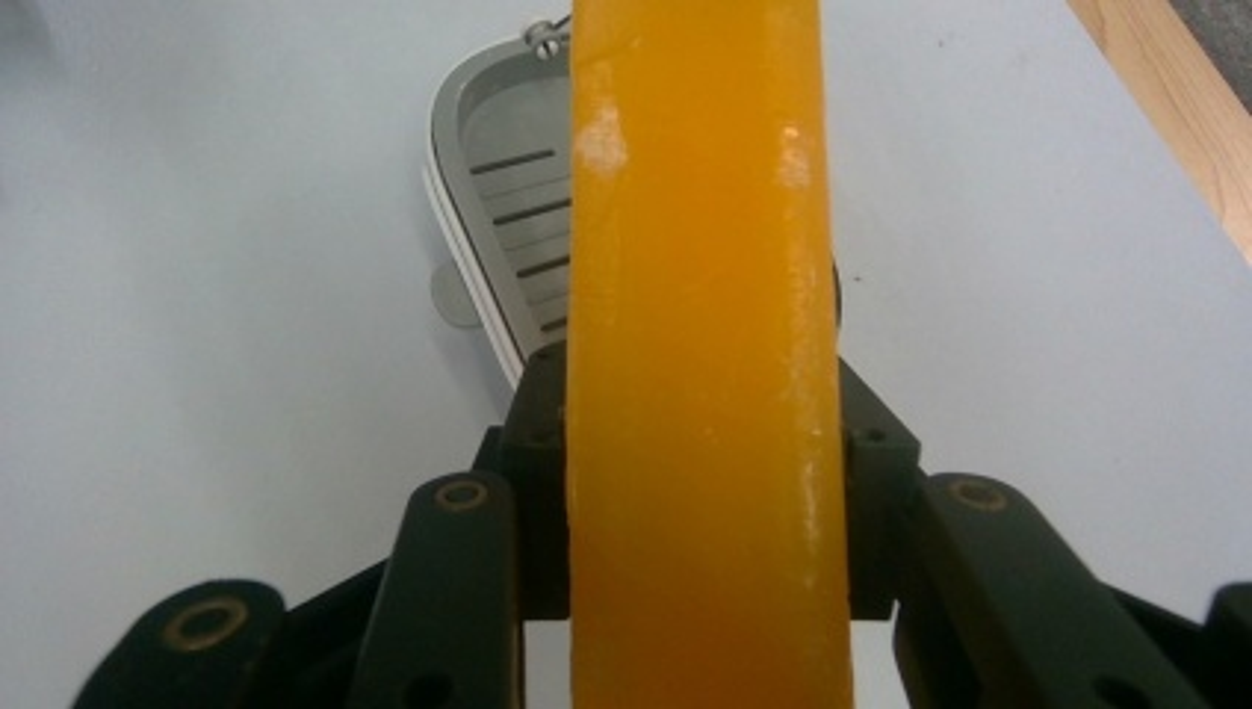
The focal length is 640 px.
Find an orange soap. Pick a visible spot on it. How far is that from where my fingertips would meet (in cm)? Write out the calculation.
Where the fingertips would meet: pixel (675, 391), depth ≈ 11.2 cm
Orange soap: pixel (701, 412), depth ≈ 7.0 cm
Forward = object depth - fingertip depth = 7.0 - 11.2 = -4.2 cm
Right of the fingertips ≈ -0.1 cm
Down from the fingertips ≈ 0.0 cm
Distance = √(forward² + right² + down²) = √((-4.2)² + (-0.1)² + 0.0²) = 4.2 cm
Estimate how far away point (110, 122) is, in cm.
21.9
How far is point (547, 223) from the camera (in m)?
0.18
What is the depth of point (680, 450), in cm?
6.9
